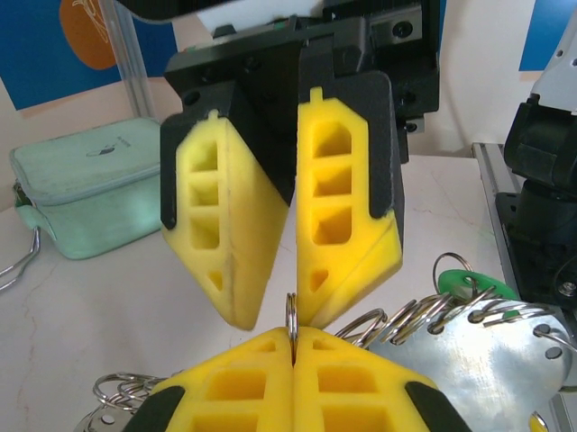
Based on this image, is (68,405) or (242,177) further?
(68,405)

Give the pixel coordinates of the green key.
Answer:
(464,283)

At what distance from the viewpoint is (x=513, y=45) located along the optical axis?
0.556 meters

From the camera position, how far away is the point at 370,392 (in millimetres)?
68

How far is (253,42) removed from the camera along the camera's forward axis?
11.5 cm

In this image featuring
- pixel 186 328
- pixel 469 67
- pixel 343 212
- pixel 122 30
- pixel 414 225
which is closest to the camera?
pixel 343 212

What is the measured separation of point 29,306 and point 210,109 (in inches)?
14.52

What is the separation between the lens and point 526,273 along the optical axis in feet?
1.114

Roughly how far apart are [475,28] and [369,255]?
2.066 ft

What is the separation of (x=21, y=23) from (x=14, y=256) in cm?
41.7

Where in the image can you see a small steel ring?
[291,315]

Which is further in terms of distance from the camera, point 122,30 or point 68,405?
point 122,30

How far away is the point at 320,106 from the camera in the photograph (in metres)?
0.098

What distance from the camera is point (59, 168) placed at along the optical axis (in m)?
0.447

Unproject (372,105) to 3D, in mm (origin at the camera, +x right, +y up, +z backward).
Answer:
(22, 29, -93)

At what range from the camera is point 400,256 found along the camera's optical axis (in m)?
0.097

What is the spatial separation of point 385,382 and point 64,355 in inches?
13.11

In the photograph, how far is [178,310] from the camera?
1.120 feet

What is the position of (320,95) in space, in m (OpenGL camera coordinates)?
(0.009, 0.034, -0.099)
